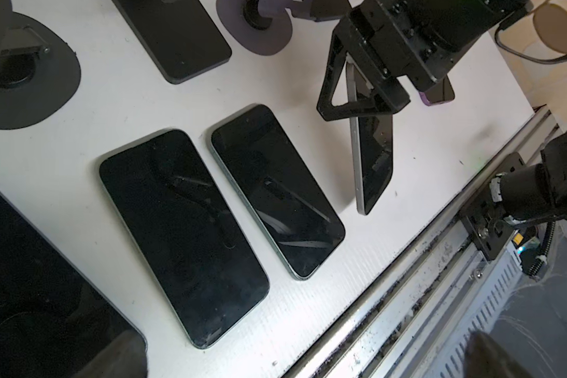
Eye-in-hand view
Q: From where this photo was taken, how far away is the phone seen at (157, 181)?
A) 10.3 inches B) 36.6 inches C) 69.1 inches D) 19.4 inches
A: A) 10.3 inches
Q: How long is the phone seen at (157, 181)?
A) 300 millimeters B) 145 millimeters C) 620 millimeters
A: B) 145 millimeters
